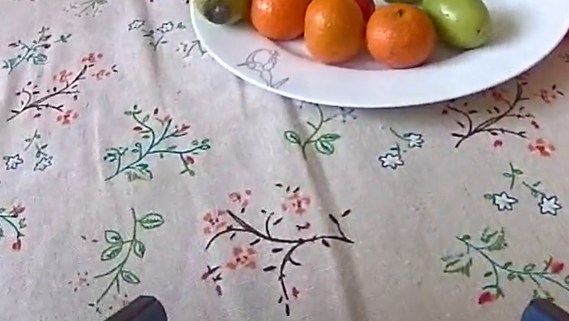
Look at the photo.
1. When adding a border on one side to centre the orange at (398, 32), which side gets the border, left or right?
Right
2. If the orange at (398, 32) gets towed away from the middle of the image, which side goes last, left or right?
Left
